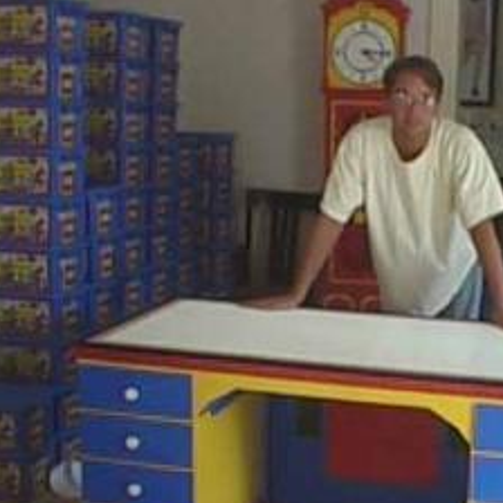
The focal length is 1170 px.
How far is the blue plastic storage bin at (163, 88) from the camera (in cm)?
462.1
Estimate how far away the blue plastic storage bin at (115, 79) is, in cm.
427.0
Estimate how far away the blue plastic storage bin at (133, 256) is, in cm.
444.1
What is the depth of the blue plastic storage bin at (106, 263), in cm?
419.9
